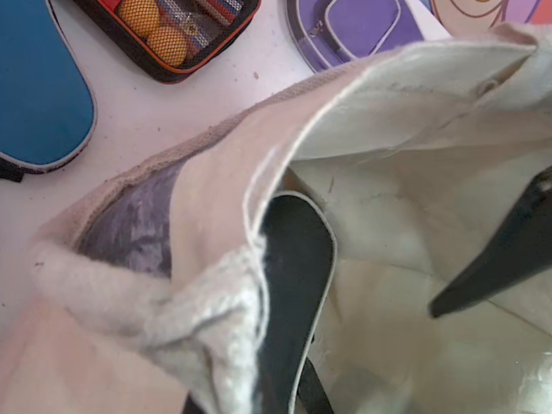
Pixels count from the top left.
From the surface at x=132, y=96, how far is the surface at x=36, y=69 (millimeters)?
Around 93 millimeters, point to point.

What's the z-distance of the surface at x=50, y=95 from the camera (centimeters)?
35.1 centimeters from the camera.

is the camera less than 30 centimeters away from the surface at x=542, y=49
Yes

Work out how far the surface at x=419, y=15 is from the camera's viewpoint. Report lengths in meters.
It's about 0.648 meters away.

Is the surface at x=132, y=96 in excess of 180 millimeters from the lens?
Yes

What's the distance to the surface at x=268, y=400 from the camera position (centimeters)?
8.8 centimeters or so.

